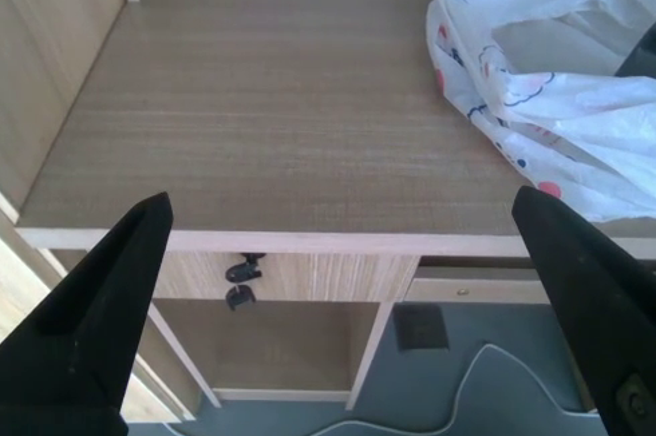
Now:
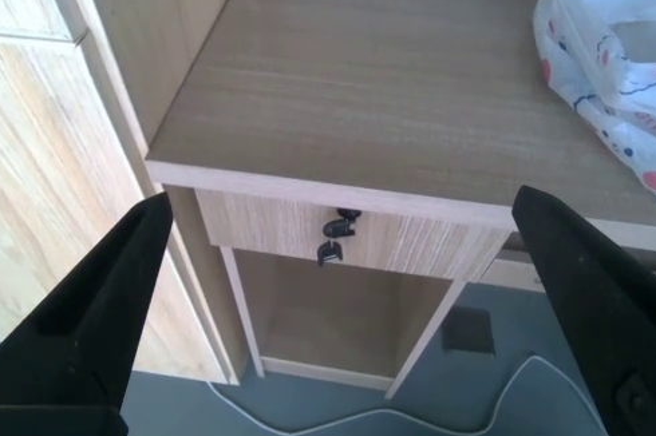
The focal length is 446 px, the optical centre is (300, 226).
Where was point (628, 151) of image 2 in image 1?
[521, 162]
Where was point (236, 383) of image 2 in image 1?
[192, 418]
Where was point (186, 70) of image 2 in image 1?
[62, 117]
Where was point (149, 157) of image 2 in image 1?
[19, 224]
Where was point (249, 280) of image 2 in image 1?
[180, 319]
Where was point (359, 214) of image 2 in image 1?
[263, 255]
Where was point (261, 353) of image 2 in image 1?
[212, 386]
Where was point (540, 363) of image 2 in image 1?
[494, 351]
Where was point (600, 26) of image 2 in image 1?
[482, 35]
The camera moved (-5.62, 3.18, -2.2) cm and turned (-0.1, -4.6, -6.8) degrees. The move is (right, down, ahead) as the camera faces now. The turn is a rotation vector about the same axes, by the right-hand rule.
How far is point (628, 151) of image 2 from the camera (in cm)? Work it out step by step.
In image 1: (521, 162)
Lens distortion: small
Corrected for the turn = (521, 162) rotated by (0.1, 4.6, 6.8) degrees = (574, 188)
Disparity in x = 574 - 628 = -54 px
Pixels from centre = 574 - 300 = 274 px
Depth = (focal length * move right - pixels from centre * move ahead) / disparity = (446 * (-5.62) - 274 * (-2.2)) / (-54) = (-2506.52 - (-602.8)) / (-54) = -1903.72 / (-54) = 35.3 cm
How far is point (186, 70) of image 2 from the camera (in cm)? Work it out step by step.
In image 1: (62, 117)
Lens distortion: small
Corrected for the turn = (62, 117) rotated by (0.1, 4.6, 6.8) degrees = (120, 96)
Disparity in x = 120 - 186 = -66 px
Pixels from centre = 120 - 300 = -180 px
Depth = (focal length * move right - pixels from centre * move ahead) / disparity = (446 * (-5.62) - (-180) * (-2.2)) / (-66) = (-2506.52 - 396) / (-66) = -2902.52 / (-66) = 44.0 cm
